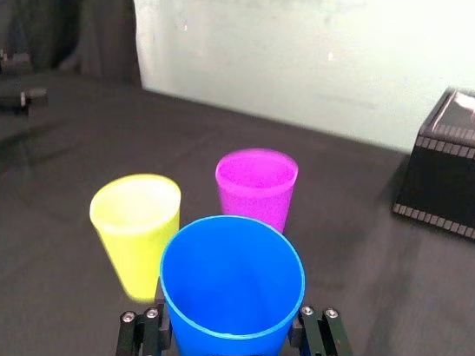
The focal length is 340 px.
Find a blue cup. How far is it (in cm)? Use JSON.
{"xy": [233, 280], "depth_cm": 18.0}
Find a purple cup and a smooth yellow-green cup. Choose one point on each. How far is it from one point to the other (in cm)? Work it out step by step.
Purple cup: pixel (256, 178), depth ≈ 30.5 cm
Smooth yellow-green cup: pixel (135, 211), depth ≈ 27.3 cm
Offset across the image ≈ 10.5 cm
Depth offset = 30.5 - 27.3 = 3.2 cm
Straight-line distance = √(offset across the image² + depth offset²) = √(10.5² + 3.2²) = 11.0 cm
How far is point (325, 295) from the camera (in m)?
0.266
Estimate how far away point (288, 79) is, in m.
0.787
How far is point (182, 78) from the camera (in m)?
1.003
